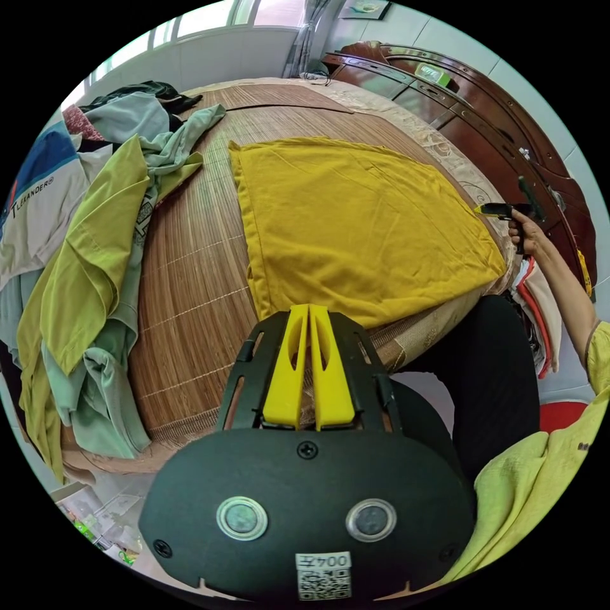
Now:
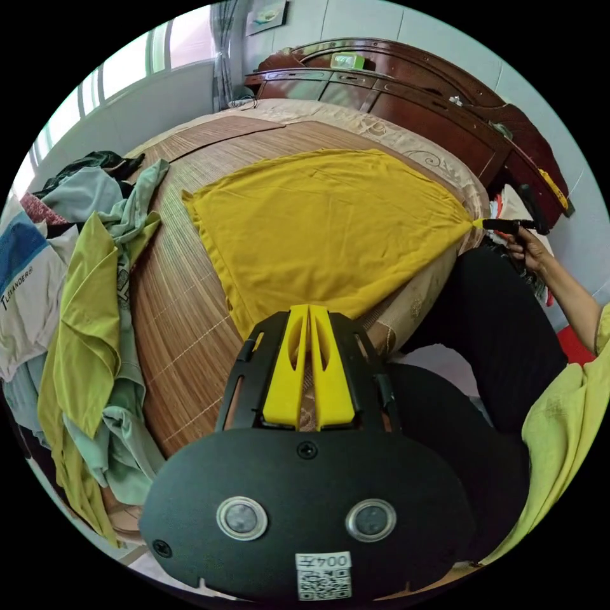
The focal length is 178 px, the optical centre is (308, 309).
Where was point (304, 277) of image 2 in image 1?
[334, 269]
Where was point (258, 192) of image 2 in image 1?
[311, 167]
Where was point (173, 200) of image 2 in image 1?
[221, 148]
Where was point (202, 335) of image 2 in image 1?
[215, 297]
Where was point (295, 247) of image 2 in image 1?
[335, 237]
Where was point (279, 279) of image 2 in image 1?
[311, 265]
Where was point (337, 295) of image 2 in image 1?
[362, 298]
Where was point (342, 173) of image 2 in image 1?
[397, 178]
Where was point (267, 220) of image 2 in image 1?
[313, 199]
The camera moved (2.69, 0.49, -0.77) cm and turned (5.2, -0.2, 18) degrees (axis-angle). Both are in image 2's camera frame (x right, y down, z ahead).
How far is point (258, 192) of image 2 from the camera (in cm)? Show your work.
Match in image 1: (311, 167)
Lens distortion: too large to triangulate
Estimated depth: about 30.6 cm
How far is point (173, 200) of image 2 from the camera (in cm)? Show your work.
Match in image 1: (221, 148)
Lens distortion: too large to triangulate
Estimated depth: about 31.4 cm
